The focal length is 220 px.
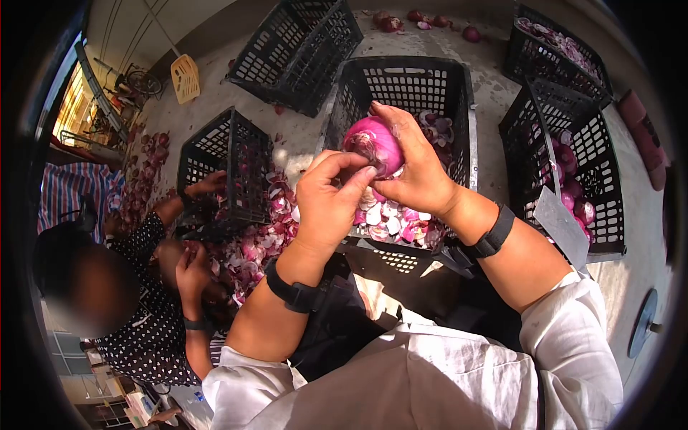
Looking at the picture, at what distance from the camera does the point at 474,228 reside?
0.214 m

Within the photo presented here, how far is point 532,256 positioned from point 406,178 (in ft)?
0.586

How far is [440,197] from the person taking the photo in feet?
0.744

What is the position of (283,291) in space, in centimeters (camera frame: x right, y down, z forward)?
(-7.0, 8.6, 23.4)

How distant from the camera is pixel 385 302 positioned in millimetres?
659

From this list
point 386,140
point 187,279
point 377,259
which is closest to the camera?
point 386,140

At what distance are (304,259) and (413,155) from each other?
15.9 cm

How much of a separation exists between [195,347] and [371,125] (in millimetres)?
522

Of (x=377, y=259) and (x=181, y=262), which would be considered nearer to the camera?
(x=181, y=262)

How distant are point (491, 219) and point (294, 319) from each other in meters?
0.259

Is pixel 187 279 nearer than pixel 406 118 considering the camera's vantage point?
No

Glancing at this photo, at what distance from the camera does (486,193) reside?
1.990 feet

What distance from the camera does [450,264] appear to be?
0.869 feet

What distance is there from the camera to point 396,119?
205 mm

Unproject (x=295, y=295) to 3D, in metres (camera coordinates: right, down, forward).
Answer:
(-0.054, 0.089, 0.232)

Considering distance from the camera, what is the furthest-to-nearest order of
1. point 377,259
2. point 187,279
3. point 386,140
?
point 377,259, point 187,279, point 386,140

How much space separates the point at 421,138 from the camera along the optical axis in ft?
0.726

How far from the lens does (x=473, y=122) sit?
37.7 centimetres

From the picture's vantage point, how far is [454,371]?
15.7 centimetres

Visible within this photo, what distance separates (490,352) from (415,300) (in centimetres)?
48.8

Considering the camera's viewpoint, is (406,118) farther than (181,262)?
No

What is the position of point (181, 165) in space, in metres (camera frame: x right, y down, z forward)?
(-0.708, -0.221, 0.746)

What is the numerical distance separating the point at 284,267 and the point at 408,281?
510mm
